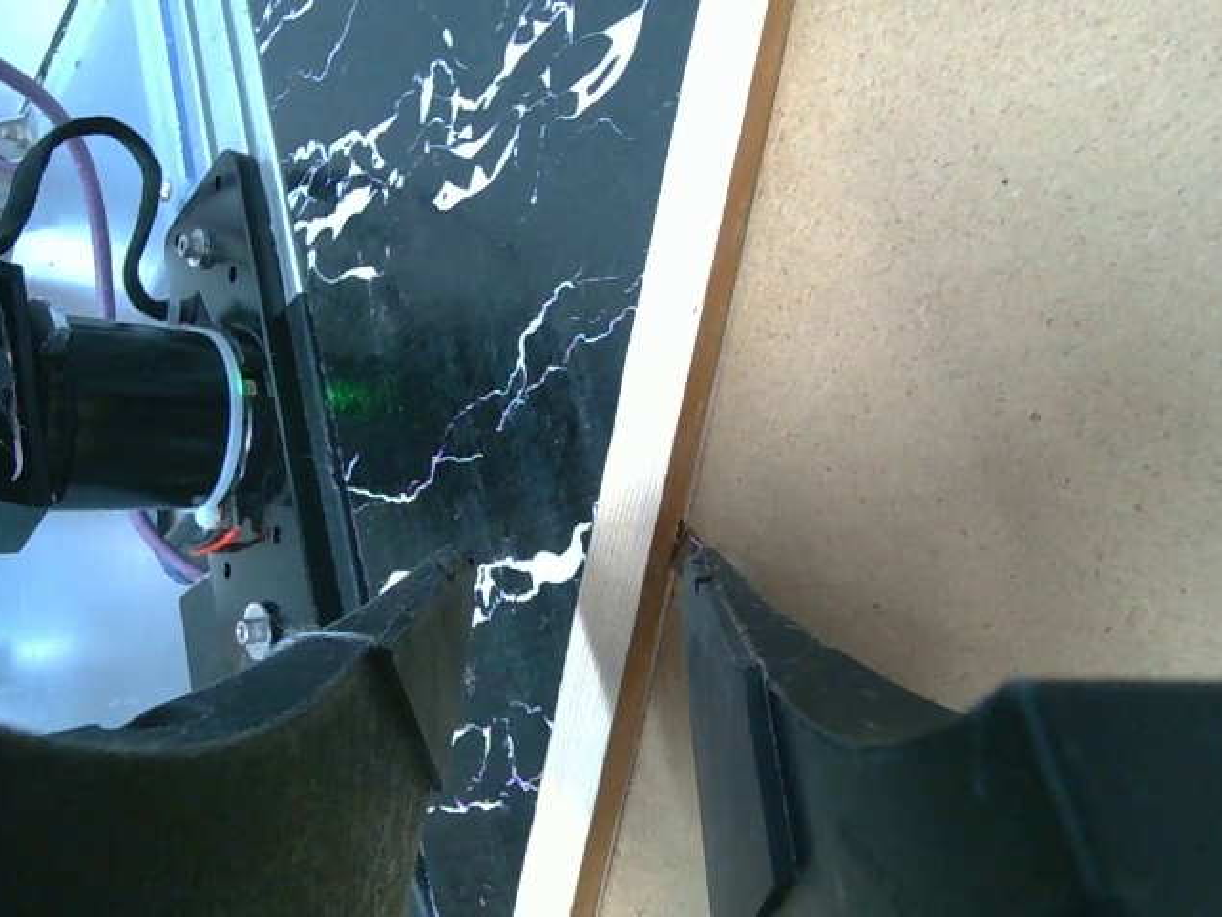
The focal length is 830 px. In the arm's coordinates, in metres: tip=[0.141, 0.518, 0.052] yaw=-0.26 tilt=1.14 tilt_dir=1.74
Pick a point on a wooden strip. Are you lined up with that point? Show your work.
Wooden strip: at (655, 390)
Spot straight below the gripper: (640, 562)
Gap right in the image ≈ 0.006 m
Gap up in the image ≈ 0.034 m
Image right, in the arm's axes = (cos(yaw), sin(yaw)) = (cos(-0.26), sin(-0.26)) = (0.966, -0.257)
Image up, in the arm's axes = (-sin(yaw), cos(yaw)) = (0.257, 0.966)
Move = gap right * image right + gap up * image up = 0.006 * (0.966, -0.257) + 0.034 * (0.257, 0.966) = (0.015, 0.031) m
Target = tip + move = (0.141, 0.518) + (0.015, 0.031) = (0.156, 0.549) m
Length of the move = sqrt(0.015^2 + 0.031^2) = 0.034 m
Lined up (within 0.02 m)? 0.034 >= 0.02, so no
